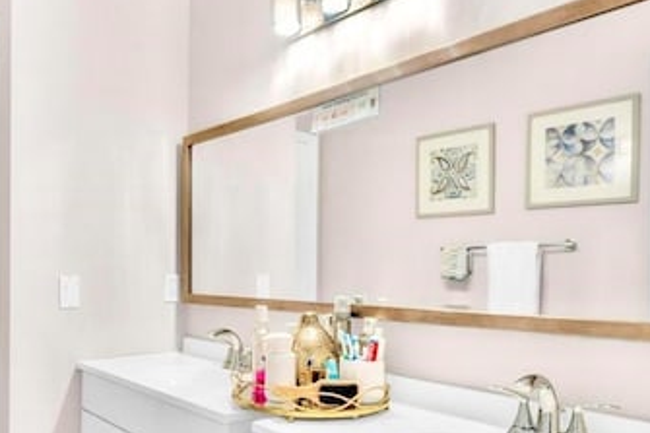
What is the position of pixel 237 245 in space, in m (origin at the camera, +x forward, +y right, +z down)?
(2.11, -0.33, 0.11)

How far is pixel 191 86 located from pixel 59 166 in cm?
69

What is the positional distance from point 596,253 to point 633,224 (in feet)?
0.29

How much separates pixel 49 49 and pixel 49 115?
23 cm

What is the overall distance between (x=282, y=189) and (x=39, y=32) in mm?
1011

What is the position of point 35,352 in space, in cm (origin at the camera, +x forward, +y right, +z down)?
(186, -100, 47)

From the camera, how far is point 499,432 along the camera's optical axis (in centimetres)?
130

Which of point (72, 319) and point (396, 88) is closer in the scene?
point (396, 88)

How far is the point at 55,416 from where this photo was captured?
189 cm

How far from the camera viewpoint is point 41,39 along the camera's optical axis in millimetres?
1974

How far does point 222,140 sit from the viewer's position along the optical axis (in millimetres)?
2198

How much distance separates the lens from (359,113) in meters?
1.75

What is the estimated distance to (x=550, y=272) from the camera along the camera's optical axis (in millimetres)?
1342

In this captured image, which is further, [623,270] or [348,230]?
[348,230]

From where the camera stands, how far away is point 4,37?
196 cm

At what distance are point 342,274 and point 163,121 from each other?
42.5 inches

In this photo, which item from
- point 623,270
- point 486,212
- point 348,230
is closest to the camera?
point 623,270

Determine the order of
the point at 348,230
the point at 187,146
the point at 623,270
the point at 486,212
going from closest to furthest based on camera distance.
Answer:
the point at 623,270, the point at 486,212, the point at 348,230, the point at 187,146

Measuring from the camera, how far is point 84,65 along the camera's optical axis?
82.6 inches

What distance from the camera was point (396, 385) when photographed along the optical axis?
1.56 meters

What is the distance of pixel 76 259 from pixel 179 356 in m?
0.54

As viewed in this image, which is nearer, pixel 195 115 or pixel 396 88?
pixel 396 88

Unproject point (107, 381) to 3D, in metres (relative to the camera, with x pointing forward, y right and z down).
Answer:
(1.81, -0.72, 0.55)
